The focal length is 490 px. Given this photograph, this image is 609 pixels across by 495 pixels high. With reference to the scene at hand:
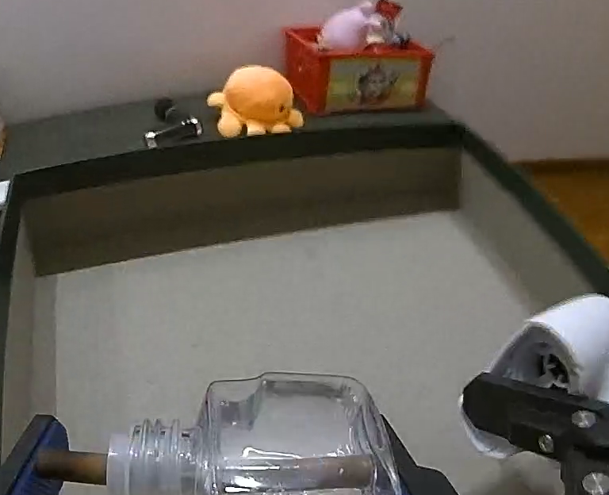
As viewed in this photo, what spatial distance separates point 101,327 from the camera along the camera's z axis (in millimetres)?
222

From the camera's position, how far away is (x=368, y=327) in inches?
9.54

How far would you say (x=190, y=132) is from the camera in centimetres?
96.1

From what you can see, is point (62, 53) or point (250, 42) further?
point (250, 42)

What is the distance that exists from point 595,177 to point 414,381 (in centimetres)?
228.1

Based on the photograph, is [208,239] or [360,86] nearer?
[208,239]

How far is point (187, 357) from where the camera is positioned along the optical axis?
216 mm

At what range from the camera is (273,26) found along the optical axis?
1.160 m

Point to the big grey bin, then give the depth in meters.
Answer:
(28,247), 0.229 meters

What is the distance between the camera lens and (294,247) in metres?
0.281

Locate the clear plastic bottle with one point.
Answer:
(279, 477)

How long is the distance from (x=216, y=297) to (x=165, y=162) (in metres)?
0.077

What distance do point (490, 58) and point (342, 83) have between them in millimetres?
707

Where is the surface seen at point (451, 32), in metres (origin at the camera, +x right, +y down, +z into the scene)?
(0.477, -0.656, 1.362)

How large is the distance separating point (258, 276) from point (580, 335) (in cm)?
17.5

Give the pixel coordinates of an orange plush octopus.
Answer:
[254,99]

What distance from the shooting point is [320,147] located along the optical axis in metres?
0.280

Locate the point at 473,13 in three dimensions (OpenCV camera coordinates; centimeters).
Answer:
(55.7, -72.6, 134.1)

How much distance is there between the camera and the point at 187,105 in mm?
1100

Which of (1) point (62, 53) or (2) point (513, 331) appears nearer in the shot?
(2) point (513, 331)
